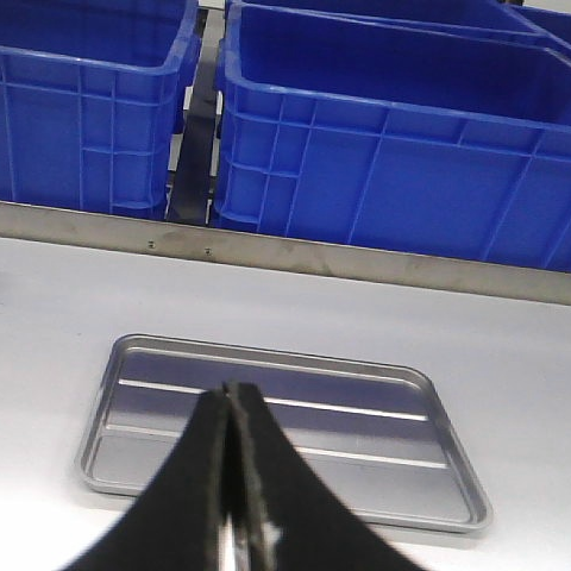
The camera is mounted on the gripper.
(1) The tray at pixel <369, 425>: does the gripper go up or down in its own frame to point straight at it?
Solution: Down.
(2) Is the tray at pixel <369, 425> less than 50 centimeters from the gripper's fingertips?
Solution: Yes.
